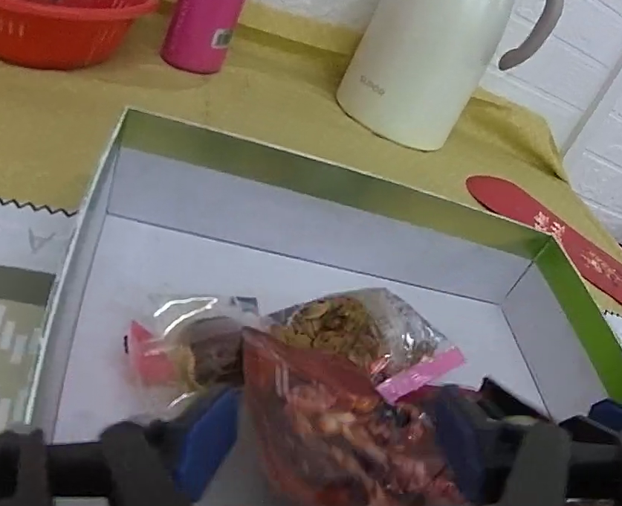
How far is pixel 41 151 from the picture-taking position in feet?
1.04

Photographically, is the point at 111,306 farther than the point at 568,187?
No

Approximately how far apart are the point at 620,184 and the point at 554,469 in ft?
2.89

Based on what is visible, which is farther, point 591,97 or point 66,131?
point 591,97

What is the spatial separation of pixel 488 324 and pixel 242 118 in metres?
0.27

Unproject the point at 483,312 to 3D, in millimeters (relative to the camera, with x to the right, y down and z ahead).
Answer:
(118, 40, 365)

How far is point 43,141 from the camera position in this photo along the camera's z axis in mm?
328

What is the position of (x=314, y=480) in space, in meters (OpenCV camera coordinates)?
(0.000, 0.067, 0.154)

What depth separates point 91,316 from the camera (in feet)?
0.79

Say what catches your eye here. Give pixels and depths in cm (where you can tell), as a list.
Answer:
- orange basket (53, 13): 34.6 cm
- dark red snack pouch (361, 450)
- green-rimmed white box (571, 287): 31.7 cm
- cream jug (444, 18): 48.2 cm

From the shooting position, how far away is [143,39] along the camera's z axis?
0.51 m

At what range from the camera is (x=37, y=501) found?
0.229 feet

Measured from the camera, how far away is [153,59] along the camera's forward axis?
48.9 centimetres

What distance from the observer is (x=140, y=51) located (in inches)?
19.30

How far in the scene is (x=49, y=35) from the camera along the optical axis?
36.9 centimetres

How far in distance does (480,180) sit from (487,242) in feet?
0.80

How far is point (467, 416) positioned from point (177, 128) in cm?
20.7

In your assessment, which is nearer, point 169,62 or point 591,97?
point 169,62
